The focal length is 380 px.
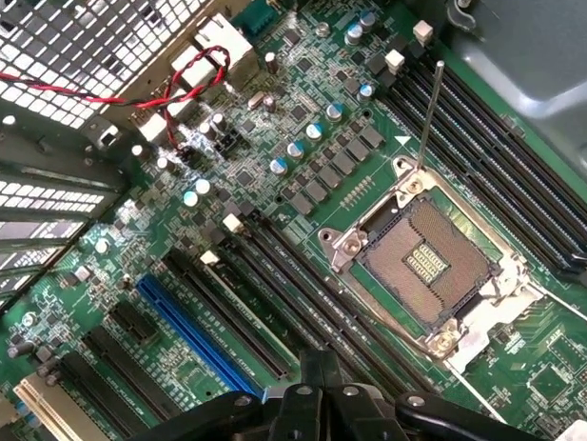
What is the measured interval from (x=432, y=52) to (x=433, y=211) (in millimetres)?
86

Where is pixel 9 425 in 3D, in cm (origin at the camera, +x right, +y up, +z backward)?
(-16.0, -11.5, -20.7)

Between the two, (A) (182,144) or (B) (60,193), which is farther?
(A) (182,144)

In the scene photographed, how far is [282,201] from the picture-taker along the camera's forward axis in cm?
20.5

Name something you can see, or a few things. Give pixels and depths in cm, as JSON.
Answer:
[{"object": "perforated metal grille", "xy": [91, 37], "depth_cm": 13.6}, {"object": "empty processor socket", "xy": [428, 270], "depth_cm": 20.3}, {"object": "green motherboard", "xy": [301, 162], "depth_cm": 20.5}]

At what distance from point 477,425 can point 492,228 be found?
138 mm

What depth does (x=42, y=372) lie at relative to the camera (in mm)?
195

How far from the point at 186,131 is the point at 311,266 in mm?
101

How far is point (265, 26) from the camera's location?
0.665 ft

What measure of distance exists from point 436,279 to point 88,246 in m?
0.193

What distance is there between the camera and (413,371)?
198mm

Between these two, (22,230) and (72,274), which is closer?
(22,230)

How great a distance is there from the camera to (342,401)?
0.332ft

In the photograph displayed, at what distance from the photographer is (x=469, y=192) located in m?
0.202

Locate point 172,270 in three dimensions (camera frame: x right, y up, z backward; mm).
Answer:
(-64, -27, -196)

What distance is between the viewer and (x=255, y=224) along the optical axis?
190mm

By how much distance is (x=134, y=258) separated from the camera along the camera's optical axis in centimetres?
20.7

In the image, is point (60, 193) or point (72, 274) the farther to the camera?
point (72, 274)
